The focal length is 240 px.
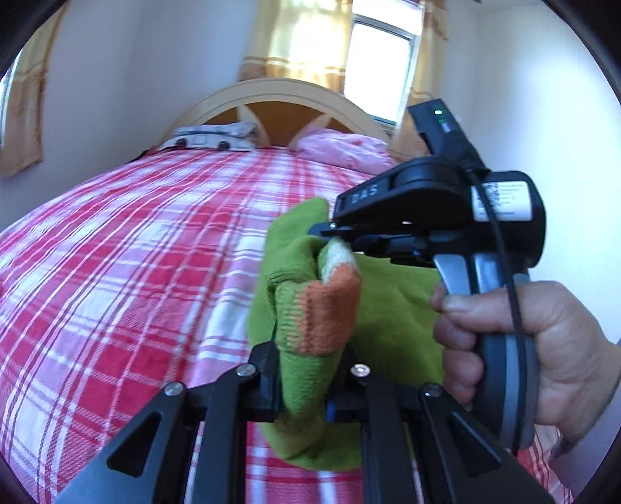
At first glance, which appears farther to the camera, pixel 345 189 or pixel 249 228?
pixel 345 189

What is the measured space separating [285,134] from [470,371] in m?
1.73

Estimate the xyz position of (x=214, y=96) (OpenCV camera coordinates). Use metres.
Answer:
(-0.631, -1.199, 1.292)

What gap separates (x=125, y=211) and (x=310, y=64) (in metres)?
1.65

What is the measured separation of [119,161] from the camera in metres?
1.41

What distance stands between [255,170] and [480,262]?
809 millimetres

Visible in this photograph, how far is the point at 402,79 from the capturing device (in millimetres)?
1365

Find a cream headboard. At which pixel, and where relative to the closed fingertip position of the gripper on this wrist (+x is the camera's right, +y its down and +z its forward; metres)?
(278,97), offset (-0.169, -1.194, 1.210)

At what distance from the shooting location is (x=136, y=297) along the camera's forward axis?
208 millimetres

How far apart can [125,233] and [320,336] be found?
38.0 cm

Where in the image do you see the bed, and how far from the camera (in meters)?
[155,264], 0.260 meters

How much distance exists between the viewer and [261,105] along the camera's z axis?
4.479 ft

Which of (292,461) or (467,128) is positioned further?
(467,128)

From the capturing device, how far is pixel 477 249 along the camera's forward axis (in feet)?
0.34

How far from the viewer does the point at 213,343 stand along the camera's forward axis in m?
0.19

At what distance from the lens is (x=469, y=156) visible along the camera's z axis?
0.323 feet

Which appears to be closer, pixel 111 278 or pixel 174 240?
pixel 111 278

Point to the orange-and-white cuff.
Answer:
[326, 306]

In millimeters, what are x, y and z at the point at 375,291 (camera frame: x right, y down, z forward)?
(80, 29, 253)

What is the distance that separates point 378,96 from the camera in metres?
1.46
